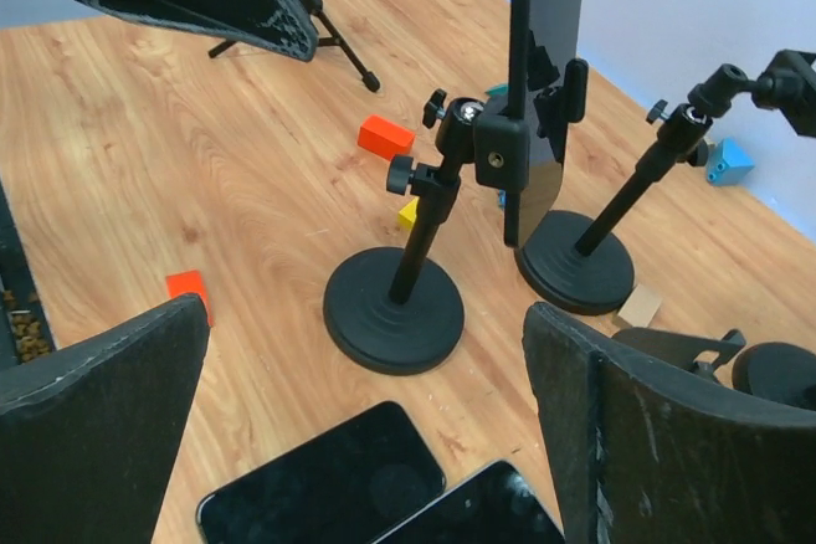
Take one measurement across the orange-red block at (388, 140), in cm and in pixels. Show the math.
Actual size ≈ 5.3 cm
Opposite edges: (362, 128), (410, 150)
Size in pixels = √((410 − 362)² + (150 − 128)²) = 53 px
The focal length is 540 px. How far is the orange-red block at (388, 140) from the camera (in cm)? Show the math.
Depth = focal length × actual size / size in pixels = 540 × 5.3 / 53 = 54.0 cm
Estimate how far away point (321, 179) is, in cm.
50.7
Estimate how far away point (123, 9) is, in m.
0.193
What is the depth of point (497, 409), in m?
0.392
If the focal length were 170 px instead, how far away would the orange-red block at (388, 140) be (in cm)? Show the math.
Depth = focal length × actual size / size in pixels = 170 × 5.3 / 53 = 17.0 cm
